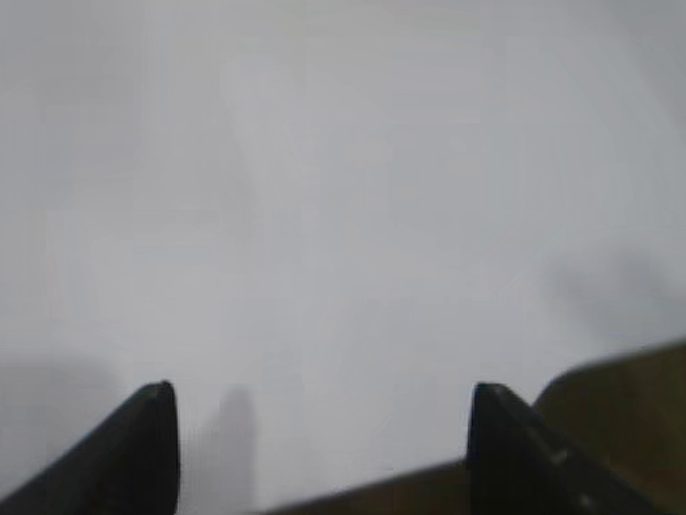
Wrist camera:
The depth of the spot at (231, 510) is 25.3 centimeters.
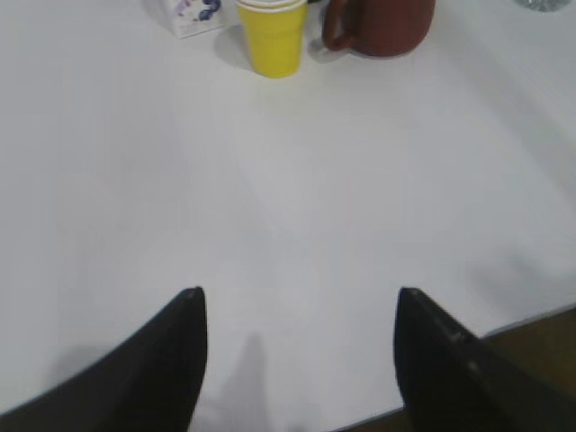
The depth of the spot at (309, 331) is 28.3 centimeters.
